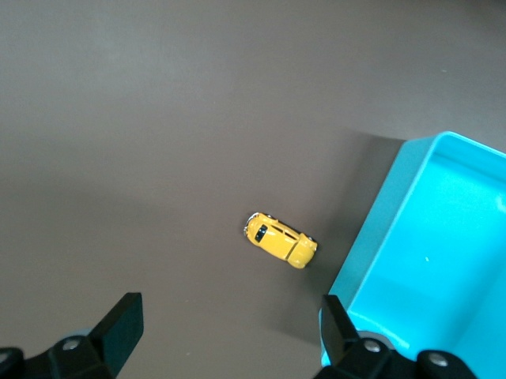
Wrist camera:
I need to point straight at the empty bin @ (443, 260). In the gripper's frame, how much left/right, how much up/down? right by 29.0 centimeters, down by 7.6 centimeters
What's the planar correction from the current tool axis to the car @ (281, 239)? right by 4.9 centimeters, down by 3.8 centimeters
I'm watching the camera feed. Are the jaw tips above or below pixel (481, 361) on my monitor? above
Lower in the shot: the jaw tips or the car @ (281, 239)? the jaw tips
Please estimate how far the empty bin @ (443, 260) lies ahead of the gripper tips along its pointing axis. 27.2 centimeters
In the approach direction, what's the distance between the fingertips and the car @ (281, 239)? 25.6 centimeters
